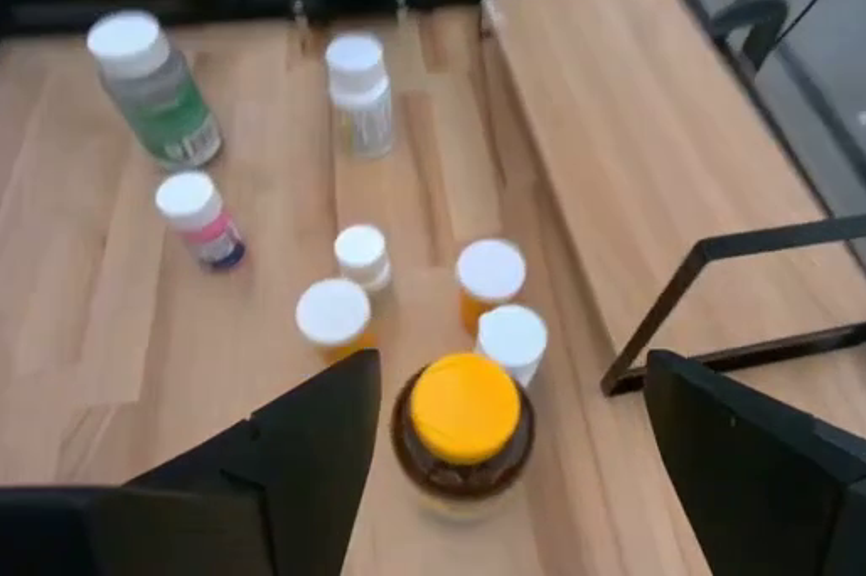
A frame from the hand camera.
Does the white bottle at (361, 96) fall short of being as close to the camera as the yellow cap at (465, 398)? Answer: Yes.
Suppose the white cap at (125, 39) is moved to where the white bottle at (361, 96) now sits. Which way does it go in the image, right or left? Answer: Right.
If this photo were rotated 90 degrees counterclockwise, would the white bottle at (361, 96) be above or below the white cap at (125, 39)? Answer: Above.
